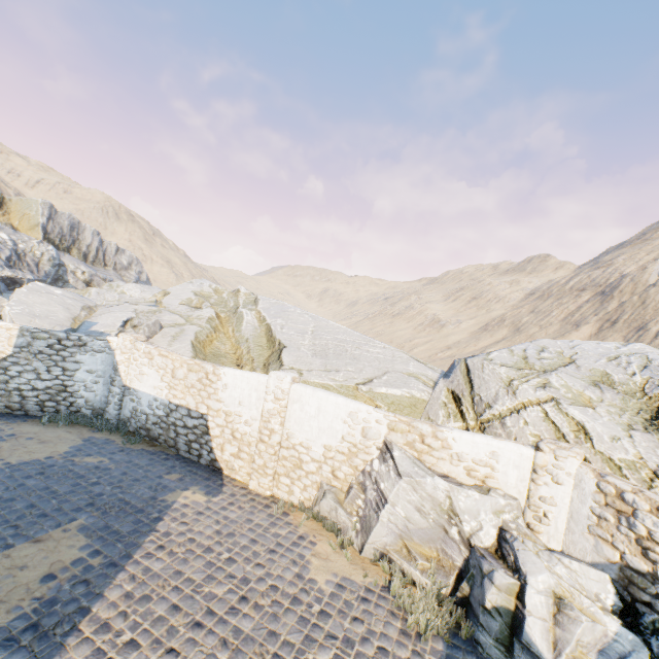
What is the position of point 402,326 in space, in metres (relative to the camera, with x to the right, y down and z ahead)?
(16.22, -0.58, 73.62)

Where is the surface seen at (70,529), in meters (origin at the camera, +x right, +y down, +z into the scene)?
(-5.00, 3.87, 6.36)

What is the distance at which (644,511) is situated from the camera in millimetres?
5109

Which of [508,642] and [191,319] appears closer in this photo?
[508,642]

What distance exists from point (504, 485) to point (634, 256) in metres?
65.3

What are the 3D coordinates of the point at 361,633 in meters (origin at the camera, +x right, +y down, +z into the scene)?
(0.52, 4.86, 5.26)

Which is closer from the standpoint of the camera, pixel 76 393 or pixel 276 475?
pixel 276 475

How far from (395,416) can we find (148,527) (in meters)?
5.75

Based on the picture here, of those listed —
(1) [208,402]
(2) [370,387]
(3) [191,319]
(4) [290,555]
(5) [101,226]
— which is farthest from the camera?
(5) [101,226]

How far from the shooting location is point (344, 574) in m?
6.47

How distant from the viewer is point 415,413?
10625 mm

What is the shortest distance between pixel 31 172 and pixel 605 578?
105 metres

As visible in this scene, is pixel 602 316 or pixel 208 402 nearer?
pixel 208 402

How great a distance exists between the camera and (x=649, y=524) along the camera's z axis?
5027mm

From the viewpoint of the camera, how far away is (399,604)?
19.5ft

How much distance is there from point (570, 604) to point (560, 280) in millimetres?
76845

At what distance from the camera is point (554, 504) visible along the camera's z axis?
6.17 metres

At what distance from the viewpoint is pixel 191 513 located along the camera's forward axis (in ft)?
24.6

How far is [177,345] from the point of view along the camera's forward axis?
13953 mm

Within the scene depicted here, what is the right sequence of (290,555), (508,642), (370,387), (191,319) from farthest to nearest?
(191,319)
(370,387)
(290,555)
(508,642)

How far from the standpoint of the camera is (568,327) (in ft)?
142

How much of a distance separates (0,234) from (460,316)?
7008cm

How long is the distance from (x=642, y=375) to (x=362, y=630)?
33.2ft
